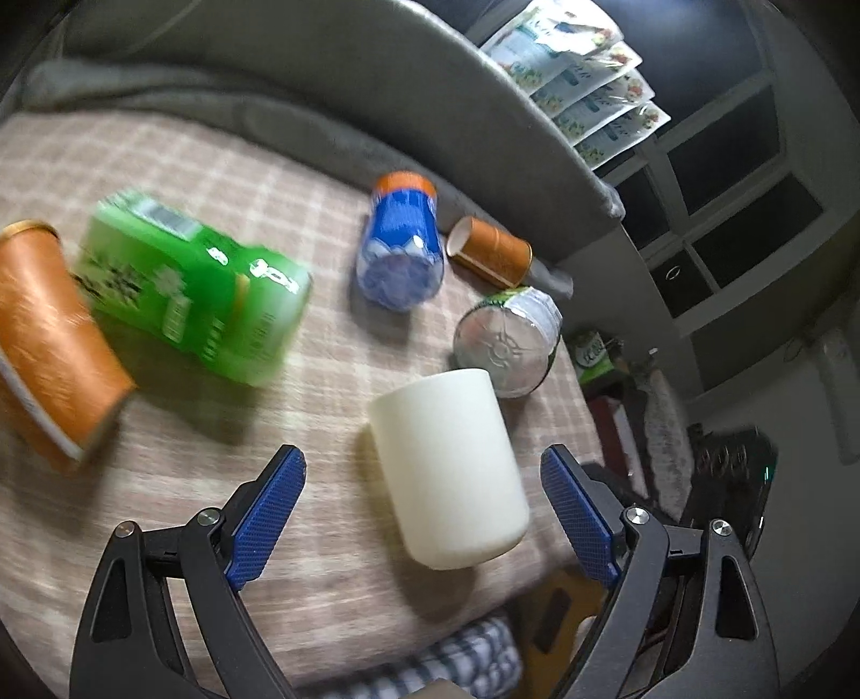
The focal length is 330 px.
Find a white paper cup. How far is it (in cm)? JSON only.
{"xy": [443, 445], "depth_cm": 15.1}
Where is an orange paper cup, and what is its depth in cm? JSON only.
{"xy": [497, 256], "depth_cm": 35.5}
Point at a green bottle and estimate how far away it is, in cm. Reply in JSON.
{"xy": [225, 301], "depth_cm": 11.4}
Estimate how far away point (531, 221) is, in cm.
44.6
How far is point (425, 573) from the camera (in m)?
0.17
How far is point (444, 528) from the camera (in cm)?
14.1
